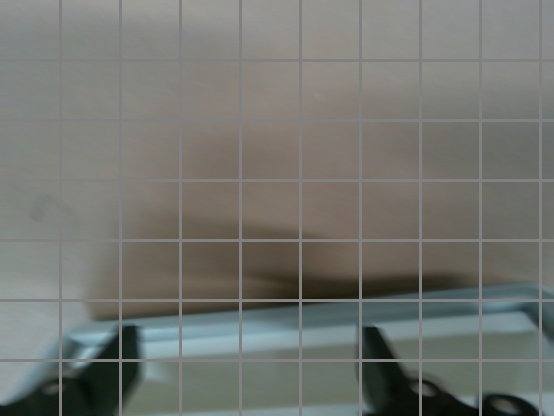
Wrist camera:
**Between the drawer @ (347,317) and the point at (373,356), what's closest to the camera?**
the point at (373,356)

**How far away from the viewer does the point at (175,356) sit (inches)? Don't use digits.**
eight inches

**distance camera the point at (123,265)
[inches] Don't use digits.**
eight inches

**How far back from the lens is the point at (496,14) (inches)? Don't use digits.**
six inches

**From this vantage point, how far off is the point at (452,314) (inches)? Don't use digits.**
eight inches

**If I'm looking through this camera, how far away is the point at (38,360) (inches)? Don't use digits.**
eight inches

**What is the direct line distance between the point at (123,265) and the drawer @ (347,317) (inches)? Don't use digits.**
five inches

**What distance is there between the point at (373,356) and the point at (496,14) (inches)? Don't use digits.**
five inches

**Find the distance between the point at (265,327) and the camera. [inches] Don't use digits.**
eight inches

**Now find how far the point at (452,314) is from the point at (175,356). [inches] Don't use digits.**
six inches

